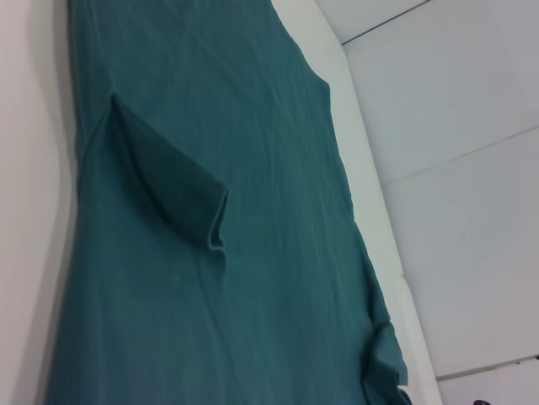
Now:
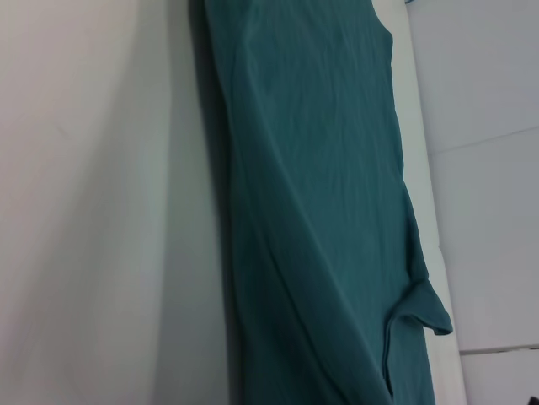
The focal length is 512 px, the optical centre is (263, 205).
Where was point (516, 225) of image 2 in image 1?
[473, 247]
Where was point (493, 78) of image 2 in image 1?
[432, 108]
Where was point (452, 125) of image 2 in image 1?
[400, 156]
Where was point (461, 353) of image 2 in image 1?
[437, 379]
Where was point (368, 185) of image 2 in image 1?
[315, 236]
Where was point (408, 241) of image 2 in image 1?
[366, 281]
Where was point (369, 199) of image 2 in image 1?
[318, 250]
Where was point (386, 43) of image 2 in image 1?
[324, 93]
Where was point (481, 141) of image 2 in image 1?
[429, 169]
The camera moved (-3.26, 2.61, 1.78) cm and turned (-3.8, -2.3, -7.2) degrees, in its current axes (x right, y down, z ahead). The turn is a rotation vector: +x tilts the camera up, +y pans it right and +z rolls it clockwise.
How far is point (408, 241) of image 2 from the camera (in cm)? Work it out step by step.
In image 1: (366, 281)
Lens distortion: small
Corrected for the turn = (366, 281) rotated by (3.8, 2.3, 7.2) degrees = (378, 261)
Parallax in x = 378 − 408 = -30 px
Pixels from centre = 378 − 263 = 115 px
Depth = (focal length × move right − pixels from centre × move ahead) ÷ parallax = (512 × (-3.26) − 115 × 1.78) ÷ (-30) = (-1669.12 − 204.7) ÷ (-30) = -1873.82 ÷ (-30) = 62.5 cm
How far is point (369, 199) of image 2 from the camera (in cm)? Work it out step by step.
In image 1: (318, 250)
Lens distortion: small
Corrected for the turn = (318, 250) rotated by (3.8, 2.3, 7.2) degrees = (335, 224)
Parallax in x = 335 − 369 = -34 px
Pixels from centre = 335 − 263 = 72 px
Depth = (focal length × move right − pixels from centre × move ahead) ÷ parallax = (512 × (-3.26) − 72 × 1.78) ÷ (-34) = (-1669.12 − 128.16) ÷ (-34) = -1797.28 ÷ (-34) = 52.9 cm
